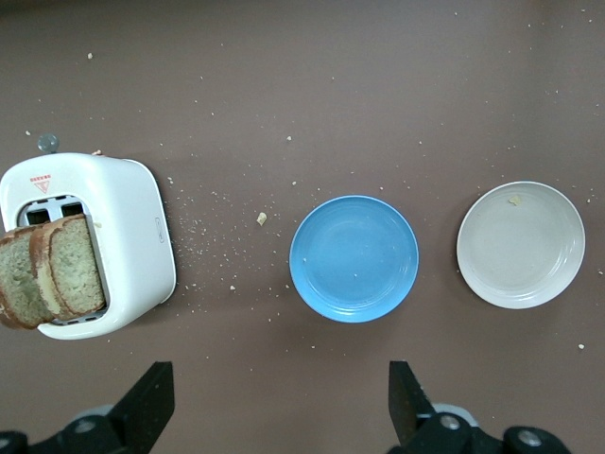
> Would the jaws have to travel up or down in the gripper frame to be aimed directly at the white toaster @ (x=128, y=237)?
up
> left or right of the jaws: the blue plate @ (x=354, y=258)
right
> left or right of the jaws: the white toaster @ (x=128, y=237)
left
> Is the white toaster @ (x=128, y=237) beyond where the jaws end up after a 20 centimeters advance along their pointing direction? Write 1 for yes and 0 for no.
1
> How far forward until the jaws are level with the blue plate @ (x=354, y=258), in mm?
414
